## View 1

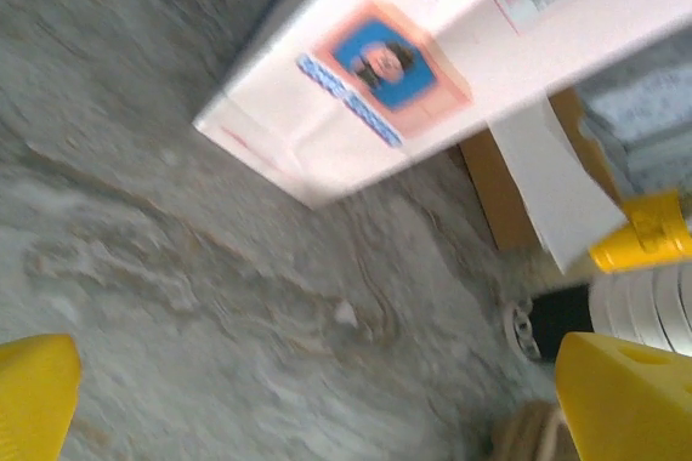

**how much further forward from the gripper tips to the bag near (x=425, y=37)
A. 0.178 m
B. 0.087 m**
A

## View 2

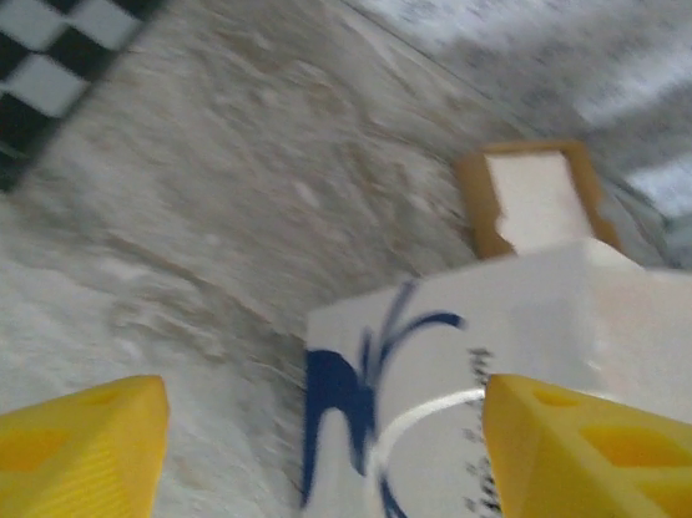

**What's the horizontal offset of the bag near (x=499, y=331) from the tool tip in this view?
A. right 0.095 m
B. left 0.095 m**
A

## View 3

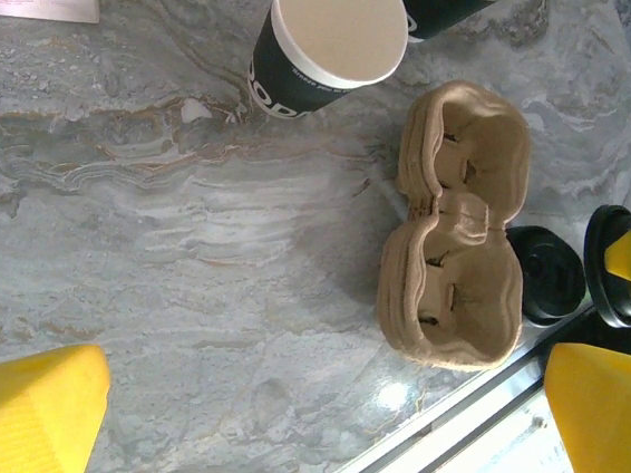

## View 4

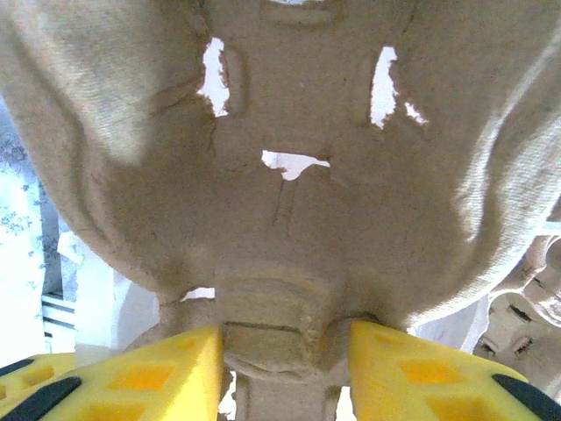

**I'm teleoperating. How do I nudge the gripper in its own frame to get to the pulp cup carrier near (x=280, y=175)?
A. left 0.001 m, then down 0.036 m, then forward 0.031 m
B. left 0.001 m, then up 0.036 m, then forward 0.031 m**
B

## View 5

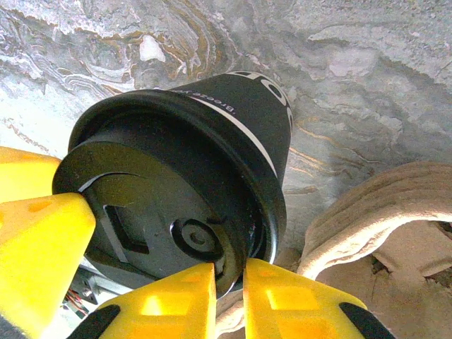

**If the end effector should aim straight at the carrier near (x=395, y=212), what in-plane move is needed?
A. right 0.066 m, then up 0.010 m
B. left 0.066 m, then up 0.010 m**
A

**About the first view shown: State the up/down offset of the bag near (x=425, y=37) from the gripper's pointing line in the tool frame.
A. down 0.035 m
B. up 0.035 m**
B

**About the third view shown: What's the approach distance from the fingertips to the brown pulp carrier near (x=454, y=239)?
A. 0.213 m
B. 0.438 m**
A

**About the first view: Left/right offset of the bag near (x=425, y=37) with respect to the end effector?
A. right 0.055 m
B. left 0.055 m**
A

